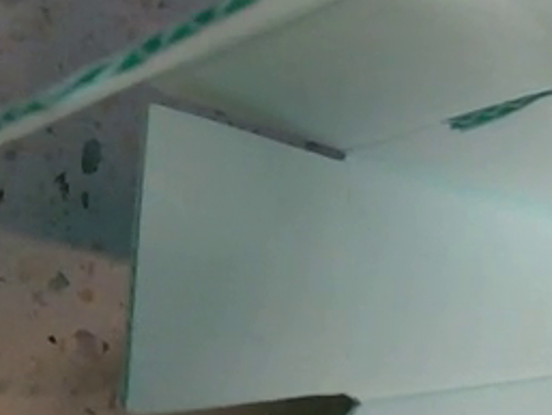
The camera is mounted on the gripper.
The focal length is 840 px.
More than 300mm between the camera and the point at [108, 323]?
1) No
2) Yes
1) No
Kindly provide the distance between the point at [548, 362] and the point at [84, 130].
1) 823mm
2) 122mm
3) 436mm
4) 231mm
2) 122mm
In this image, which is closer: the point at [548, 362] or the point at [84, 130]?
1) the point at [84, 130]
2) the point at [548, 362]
1) the point at [84, 130]
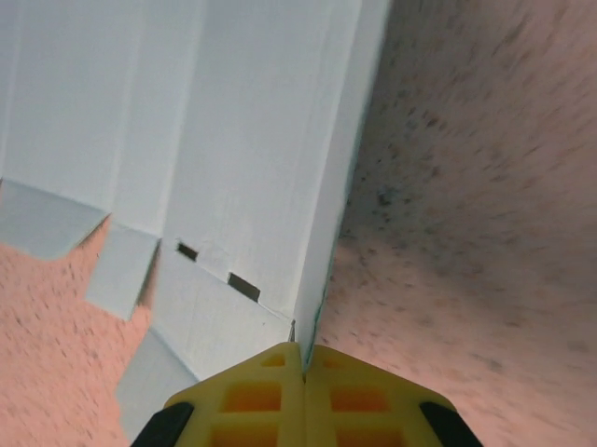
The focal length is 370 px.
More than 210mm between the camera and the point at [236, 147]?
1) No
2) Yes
1) No
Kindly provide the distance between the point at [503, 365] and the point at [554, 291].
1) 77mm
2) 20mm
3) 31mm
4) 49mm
3) 31mm
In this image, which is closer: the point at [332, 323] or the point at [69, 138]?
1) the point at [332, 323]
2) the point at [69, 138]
1) the point at [332, 323]
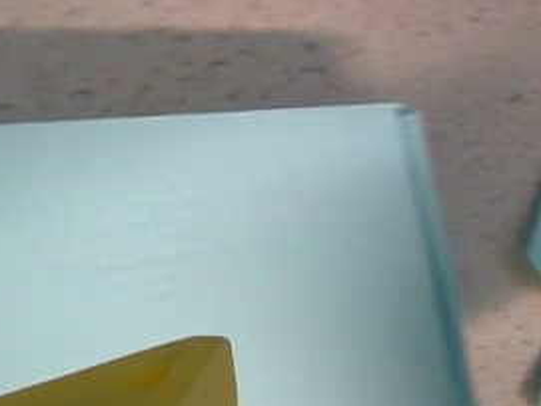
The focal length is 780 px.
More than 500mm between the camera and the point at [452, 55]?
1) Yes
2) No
2) No
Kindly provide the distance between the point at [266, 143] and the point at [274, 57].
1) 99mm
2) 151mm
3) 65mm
3) 65mm
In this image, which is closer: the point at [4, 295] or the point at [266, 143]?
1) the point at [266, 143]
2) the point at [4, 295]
2) the point at [4, 295]
